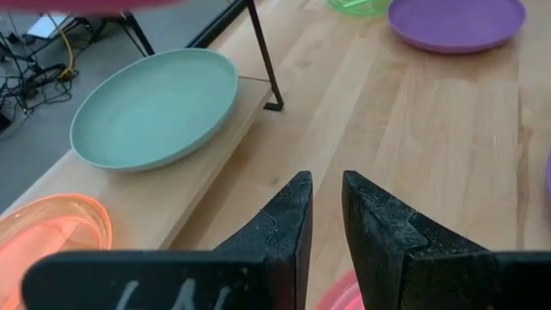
Relative to the gripper, where exactly is the orange plate at (60, 224): left/right, above/below, ahead/behind? Measure in centimeters. Round it. Answer: left 24 centimeters, down 13 centimeters and forward 16 centimeters
How far must I push the gripper forward so the fingertips line up with the teal plate at (154, 111)? Measure in centimeters. Round it. Answer: around 28 centimeters
Horizontal alignment with the teal plate at (154, 111) requires moving which way, left or right? Answer: left
